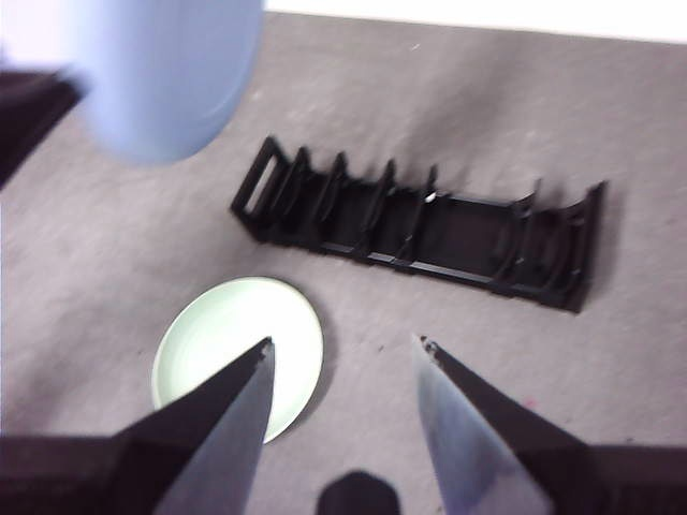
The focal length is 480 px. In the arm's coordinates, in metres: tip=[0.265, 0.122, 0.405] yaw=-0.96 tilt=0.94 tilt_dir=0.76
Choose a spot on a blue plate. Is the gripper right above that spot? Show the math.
Blue plate: pixel (166, 75)
Where the gripper would land: (429, 498)
Error right in the picture ≈ -0.093 m
Error up in the picture ≈ 0.147 m
Picture right, in the arm's axes = (cos(yaw), sin(yaw)) = (cos(-0.96), sin(-0.96)) = (0.574, -0.819)
Picture up, in the arm's axes = (-sin(yaw), cos(yaw)) = (0.819, 0.574)
Move = error right × picture right + error up × picture up = -0.093 × (0.574, -0.819) + 0.147 × (0.819, 0.574) = (0.067, 0.161) m
Target = tip + move = (0.265, 0.122) + (0.067, 0.161) = (0.332, 0.283) m
Length of the move = √(0.067² + 0.161²) = 0.174 m
Lined up (within 0.02 m)? 0.174 ≥ 0.02, so no
